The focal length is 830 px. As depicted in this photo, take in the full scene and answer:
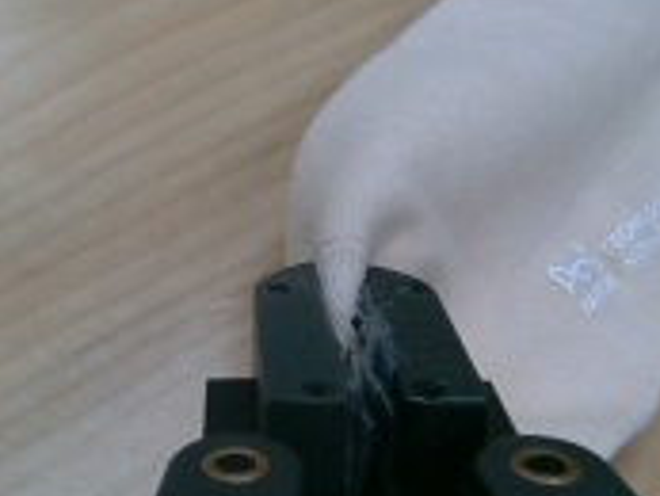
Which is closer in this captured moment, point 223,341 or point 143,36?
point 223,341

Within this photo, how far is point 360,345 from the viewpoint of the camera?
0.096 metres

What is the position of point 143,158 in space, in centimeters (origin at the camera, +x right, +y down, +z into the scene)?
(-3.4, -1.6, 15.1)

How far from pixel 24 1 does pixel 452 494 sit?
13.7 cm

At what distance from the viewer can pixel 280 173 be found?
15.6cm

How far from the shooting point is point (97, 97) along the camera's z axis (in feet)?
0.516

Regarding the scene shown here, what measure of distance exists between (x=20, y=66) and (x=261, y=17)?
5.3 centimetres

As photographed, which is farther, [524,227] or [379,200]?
[524,227]

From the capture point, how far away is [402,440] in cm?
7.9

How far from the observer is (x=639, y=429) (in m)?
0.132

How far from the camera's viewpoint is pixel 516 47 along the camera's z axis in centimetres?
16.2

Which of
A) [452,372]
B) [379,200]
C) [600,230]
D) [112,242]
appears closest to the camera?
[452,372]

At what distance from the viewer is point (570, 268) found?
149mm

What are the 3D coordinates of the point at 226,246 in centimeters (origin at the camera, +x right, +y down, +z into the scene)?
(-1.8, 0.0, 14.3)

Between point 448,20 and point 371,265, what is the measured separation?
0.074 m

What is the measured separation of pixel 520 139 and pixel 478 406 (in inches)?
2.96

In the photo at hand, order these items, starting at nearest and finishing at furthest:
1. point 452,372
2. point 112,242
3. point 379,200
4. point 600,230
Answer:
point 452,372, point 379,200, point 112,242, point 600,230

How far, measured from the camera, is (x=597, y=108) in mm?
165

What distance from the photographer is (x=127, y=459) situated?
0.116 m

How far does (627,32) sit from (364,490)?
12.8 cm

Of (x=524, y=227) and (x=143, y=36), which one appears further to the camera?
(x=143, y=36)

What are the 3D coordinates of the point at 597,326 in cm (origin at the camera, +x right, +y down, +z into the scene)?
(4.4, 1.3, 14.1)
